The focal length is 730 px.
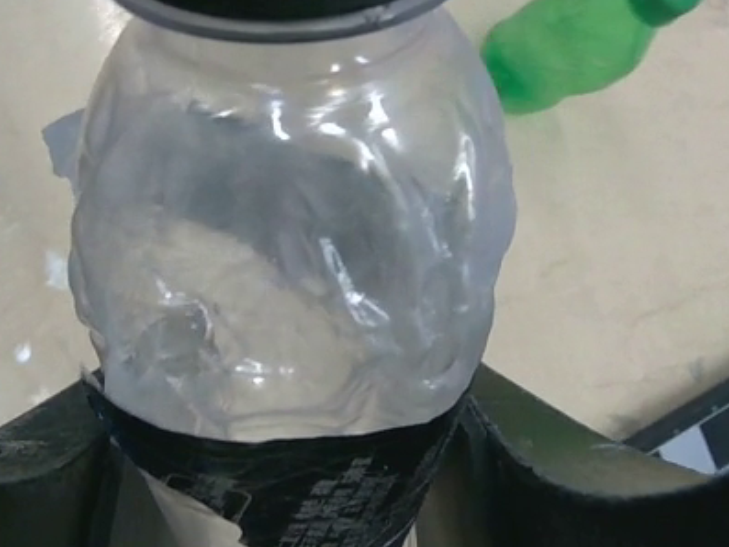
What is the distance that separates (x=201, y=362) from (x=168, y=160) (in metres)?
0.020

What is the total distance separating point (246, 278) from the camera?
0.225 ft

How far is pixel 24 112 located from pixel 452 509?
37.4 cm

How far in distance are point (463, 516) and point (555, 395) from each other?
0.422 metres

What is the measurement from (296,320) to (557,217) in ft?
1.509

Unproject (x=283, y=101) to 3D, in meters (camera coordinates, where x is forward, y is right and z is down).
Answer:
(0.067, -0.008, -0.016)

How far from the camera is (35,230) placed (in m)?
0.390

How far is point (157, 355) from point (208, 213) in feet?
0.051

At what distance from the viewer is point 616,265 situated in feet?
1.705

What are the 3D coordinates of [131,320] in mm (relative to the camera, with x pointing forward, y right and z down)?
(74, -24, 5)

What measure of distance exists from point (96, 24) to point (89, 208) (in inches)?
14.88

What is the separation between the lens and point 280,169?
67 millimetres

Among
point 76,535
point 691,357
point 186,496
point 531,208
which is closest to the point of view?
point 76,535

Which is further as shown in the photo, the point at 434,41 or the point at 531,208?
the point at 531,208

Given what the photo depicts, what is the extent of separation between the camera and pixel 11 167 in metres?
0.387

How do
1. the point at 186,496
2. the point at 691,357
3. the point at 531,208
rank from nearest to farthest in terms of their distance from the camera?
the point at 186,496, the point at 531,208, the point at 691,357

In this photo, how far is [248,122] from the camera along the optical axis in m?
0.068

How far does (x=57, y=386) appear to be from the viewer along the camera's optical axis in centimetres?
39.1

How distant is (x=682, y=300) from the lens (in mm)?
537

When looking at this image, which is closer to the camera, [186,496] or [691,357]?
[186,496]

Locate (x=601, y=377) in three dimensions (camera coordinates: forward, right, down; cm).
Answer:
(51.0, 16.1, 7.0)

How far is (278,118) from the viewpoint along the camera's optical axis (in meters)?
0.067
